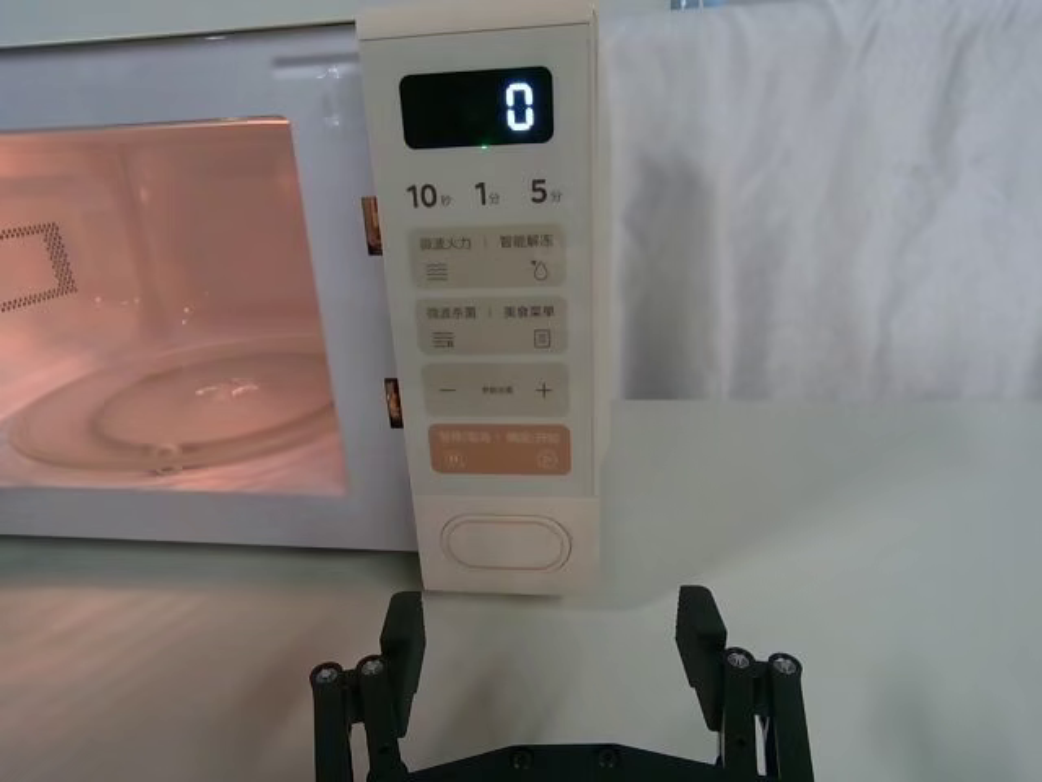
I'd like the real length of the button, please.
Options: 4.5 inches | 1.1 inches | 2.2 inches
2.2 inches
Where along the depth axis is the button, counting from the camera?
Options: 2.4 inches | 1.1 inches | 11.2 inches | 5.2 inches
11.2 inches
